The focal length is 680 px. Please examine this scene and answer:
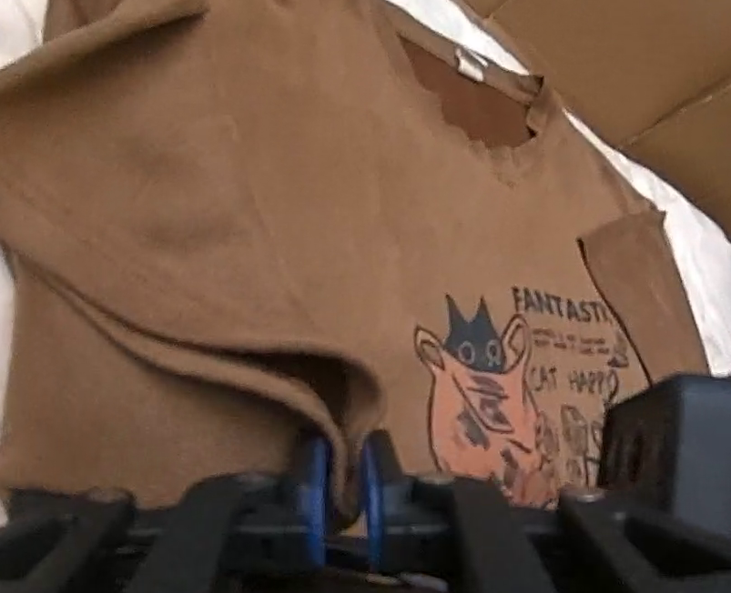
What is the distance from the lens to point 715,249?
687mm

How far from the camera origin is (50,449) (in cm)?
16.1

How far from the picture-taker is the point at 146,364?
0.179 meters

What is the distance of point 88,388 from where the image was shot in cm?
17.1

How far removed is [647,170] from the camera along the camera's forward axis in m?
0.686

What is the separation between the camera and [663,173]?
0.702 meters

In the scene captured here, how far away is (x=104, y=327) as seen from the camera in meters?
0.176

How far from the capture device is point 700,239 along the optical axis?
2.214ft
